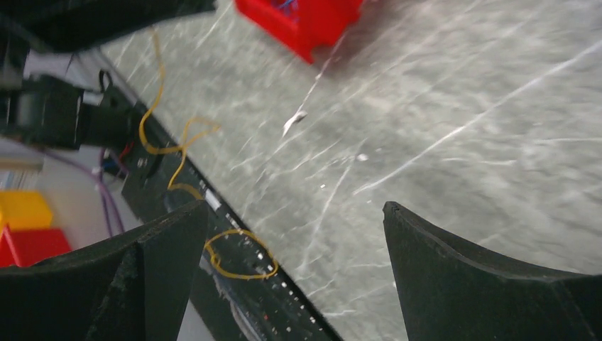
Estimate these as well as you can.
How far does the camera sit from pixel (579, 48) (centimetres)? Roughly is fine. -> 19 cm
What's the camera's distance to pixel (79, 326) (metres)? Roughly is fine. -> 0.07 m
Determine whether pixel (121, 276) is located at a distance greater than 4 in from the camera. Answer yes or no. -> no
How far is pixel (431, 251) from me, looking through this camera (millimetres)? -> 92 mm
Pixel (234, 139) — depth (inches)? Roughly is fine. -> 14 in
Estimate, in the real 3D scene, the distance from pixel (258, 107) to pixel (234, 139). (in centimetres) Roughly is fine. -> 5 cm
